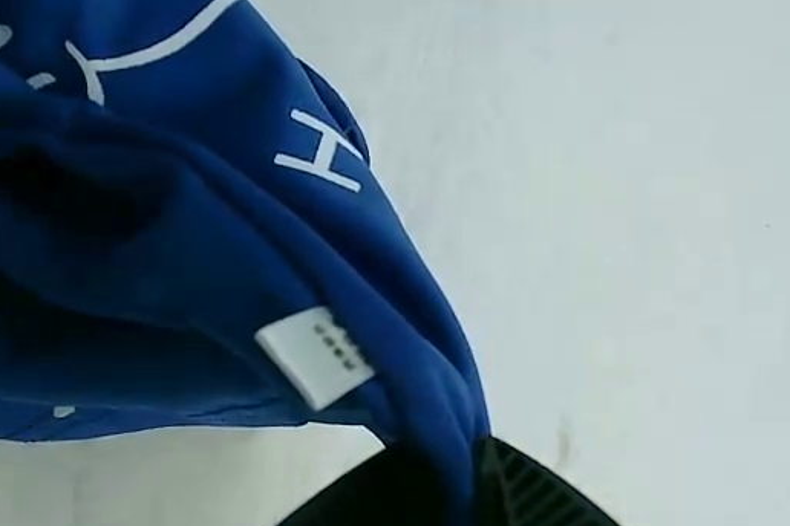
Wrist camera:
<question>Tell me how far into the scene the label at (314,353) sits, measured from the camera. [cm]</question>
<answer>12.1 centimeters</answer>
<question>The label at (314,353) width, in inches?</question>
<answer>0.7 inches</answer>
